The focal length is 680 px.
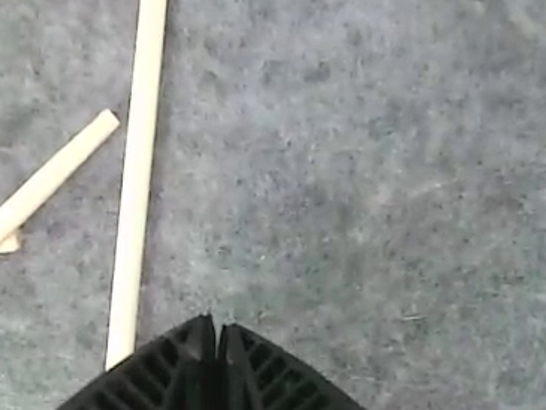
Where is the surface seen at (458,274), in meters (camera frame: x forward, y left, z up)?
(0.149, -0.040, -0.015)

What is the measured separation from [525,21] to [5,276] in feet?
0.413

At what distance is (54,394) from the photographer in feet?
0.478

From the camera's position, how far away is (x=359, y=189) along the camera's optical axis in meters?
0.149

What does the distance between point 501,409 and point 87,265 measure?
0.313 feet

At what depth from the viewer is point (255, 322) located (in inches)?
5.81

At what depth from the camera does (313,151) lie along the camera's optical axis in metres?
0.150

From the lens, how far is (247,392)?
10.8cm

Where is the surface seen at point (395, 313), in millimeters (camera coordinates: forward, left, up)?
(148, -27, -24)

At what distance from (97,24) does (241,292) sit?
66 mm

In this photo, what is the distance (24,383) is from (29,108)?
60 mm

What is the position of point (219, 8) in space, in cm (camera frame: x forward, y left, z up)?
(15.0, 1.2, 4.3)

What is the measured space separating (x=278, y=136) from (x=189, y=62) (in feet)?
0.084

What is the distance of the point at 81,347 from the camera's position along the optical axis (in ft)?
0.481

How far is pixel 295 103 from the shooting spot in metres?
0.150

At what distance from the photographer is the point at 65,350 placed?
0.146 metres

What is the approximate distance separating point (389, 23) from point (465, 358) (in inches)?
2.94

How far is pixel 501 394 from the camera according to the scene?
0.148 meters
